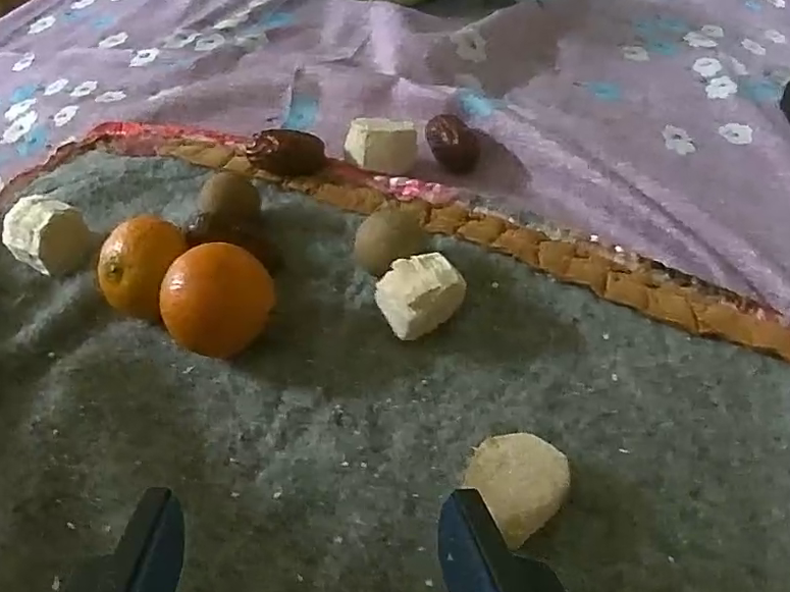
Since the orange at [219, 291] won't move, the purple flowered cloth at [621, 94] must go to the left in the image to meet it.
The depth of the orange at [219, 291] relative to the purple flowered cloth at [621, 94], from the camera's perspective: closer.
Vertical direction in the photo, the purple flowered cloth at [621, 94] to the orange at [219, 291]: down.
